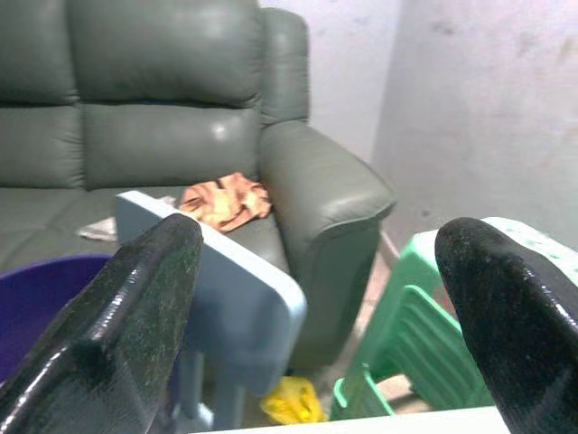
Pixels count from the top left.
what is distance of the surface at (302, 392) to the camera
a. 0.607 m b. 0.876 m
b. 0.876 m
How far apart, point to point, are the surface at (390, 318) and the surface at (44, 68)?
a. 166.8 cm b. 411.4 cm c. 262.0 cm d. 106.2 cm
d. 106.2 cm
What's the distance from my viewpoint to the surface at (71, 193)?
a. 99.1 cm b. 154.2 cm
a. 99.1 cm
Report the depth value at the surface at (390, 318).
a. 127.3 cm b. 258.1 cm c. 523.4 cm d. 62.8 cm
d. 62.8 cm
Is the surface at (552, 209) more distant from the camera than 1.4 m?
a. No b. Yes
a. No
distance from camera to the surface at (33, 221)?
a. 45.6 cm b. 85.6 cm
b. 85.6 cm
